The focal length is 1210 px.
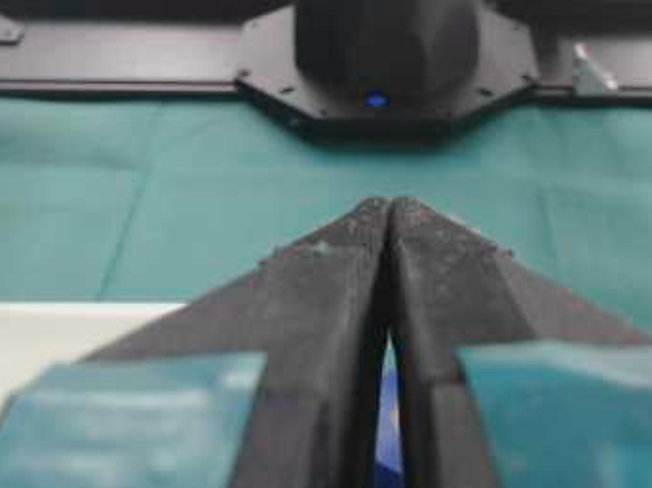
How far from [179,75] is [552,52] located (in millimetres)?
279

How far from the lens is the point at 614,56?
2.961 ft

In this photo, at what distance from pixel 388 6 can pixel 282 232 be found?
160 mm

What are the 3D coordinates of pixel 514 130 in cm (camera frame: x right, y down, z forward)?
(12.6, -7.6, 80.1)

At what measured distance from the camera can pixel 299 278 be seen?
0.09 metres

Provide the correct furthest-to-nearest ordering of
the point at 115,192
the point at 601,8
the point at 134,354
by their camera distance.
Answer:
1. the point at 601,8
2. the point at 115,192
3. the point at 134,354

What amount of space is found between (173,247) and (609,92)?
0.32 metres

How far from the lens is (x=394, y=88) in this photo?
30.45 inches

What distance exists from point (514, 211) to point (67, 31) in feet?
1.31

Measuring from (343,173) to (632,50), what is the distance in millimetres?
290

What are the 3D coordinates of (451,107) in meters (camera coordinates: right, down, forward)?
(0.081, -0.088, 0.776)

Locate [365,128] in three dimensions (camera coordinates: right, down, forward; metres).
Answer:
(0.025, -0.074, 0.765)

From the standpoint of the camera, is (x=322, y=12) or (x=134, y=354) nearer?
(x=134, y=354)

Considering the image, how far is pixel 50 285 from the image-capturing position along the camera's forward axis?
0.423 feet

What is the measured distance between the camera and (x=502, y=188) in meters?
0.74

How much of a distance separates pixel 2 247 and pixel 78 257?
56.9 centimetres

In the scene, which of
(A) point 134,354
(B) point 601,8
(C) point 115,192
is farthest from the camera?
(B) point 601,8

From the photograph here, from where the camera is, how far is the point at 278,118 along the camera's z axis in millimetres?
796

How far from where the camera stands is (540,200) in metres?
0.73

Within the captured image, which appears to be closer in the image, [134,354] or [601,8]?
[134,354]

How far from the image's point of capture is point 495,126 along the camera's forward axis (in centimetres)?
80.6

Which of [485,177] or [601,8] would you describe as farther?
[601,8]

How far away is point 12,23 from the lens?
927 millimetres
